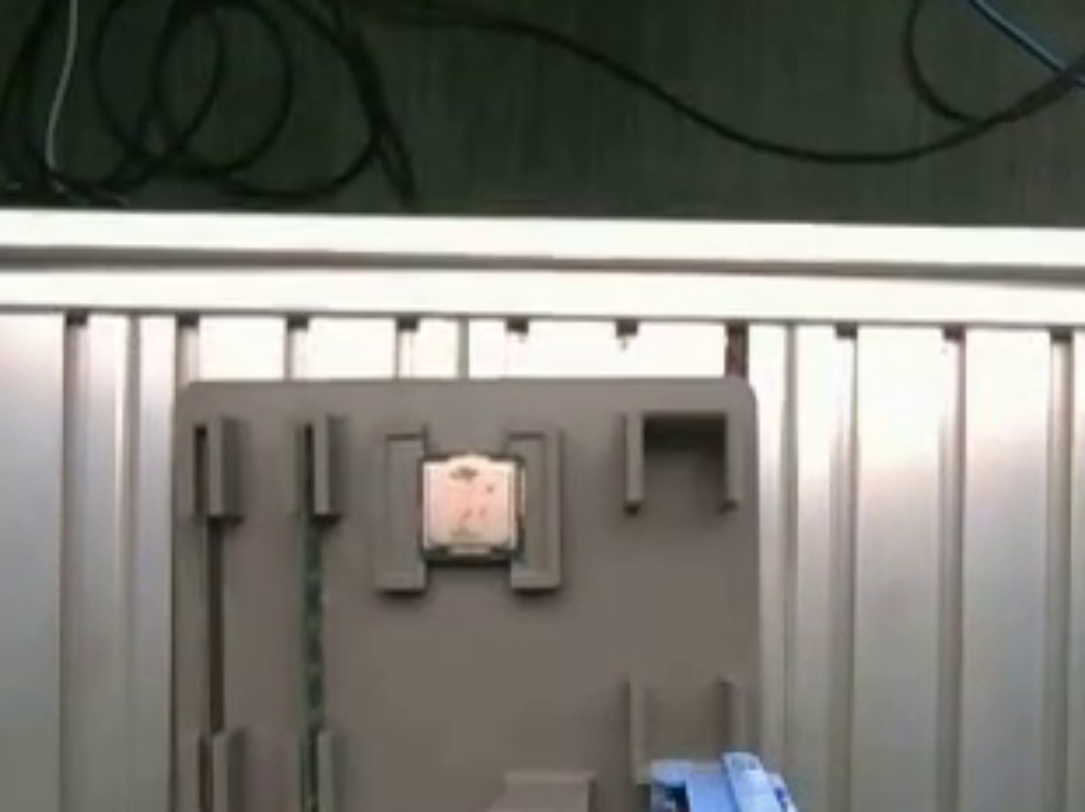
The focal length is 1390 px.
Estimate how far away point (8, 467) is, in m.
0.495
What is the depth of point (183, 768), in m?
0.473
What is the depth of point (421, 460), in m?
0.482
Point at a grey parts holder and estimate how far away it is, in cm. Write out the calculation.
Location: (467, 603)
Endpoints: (176, 693), (754, 693)
Size in pixels = 754 - 176 = 578 px
Real size ≈ 20.2 cm
Distance = focal length * real size / size in pixels = 1390 * 20.2 / 578 = 48.6 cm
